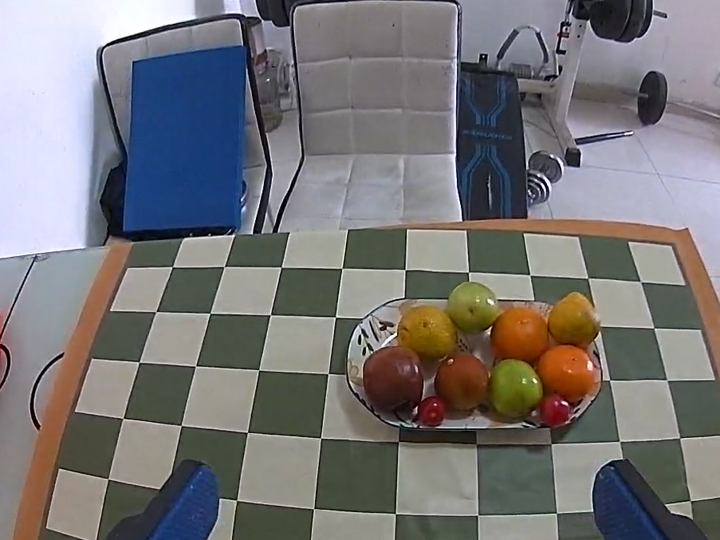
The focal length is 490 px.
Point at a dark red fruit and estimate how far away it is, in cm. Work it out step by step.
Position in the image: (394, 378)
Endpoints: (384, 348), (401, 407)
Span in pixels = sqrt((401 - 384)**2 + (407 - 348)**2) = 61 px
Actual span ~ 5.9 cm
Depth = focal length * actual span / span in pixels = 490 * 5.9 / 61 = 47.4 cm
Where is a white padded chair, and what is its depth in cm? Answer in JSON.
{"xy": [375, 101], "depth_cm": 113.4}
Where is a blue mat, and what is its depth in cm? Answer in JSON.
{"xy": [183, 142], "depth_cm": 100.0}
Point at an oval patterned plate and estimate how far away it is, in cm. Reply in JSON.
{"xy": [375, 332], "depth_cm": 54.7}
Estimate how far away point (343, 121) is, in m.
1.172
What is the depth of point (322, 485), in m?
0.467
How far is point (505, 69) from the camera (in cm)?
205.5
